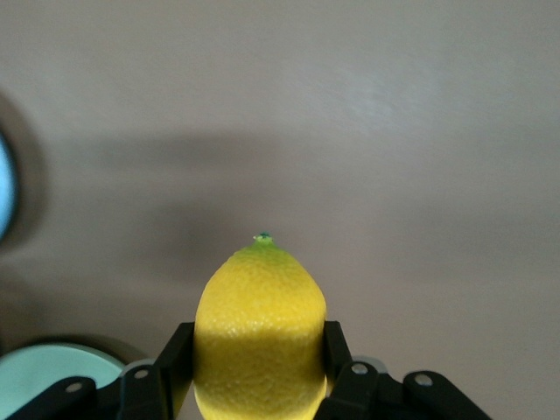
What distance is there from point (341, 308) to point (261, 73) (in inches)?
9.69

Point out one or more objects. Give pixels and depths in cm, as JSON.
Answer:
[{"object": "lemon", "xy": [260, 328], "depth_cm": 14.0}]

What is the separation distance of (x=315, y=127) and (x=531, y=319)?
1.012 feet

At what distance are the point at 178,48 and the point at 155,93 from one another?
0.044 metres

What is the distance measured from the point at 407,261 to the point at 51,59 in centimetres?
38.4

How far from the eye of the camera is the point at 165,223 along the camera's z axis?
1.106ft

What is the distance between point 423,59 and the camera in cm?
29.4

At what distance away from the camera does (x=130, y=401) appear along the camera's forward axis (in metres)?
0.095

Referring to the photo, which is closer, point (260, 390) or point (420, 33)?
point (260, 390)

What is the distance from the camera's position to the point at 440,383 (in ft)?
0.337

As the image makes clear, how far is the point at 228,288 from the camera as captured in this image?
154 mm

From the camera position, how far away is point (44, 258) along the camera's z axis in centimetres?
34.9

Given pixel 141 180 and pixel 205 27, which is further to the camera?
pixel 141 180

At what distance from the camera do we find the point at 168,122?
0.312 m

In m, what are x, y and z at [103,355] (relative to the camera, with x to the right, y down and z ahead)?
(-0.197, 0.160, 0.371)

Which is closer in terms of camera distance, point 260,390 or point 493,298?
point 260,390

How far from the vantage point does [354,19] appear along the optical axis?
0.287 meters

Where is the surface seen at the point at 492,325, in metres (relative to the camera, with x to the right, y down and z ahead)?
(0.226, 0.122, 0.361)
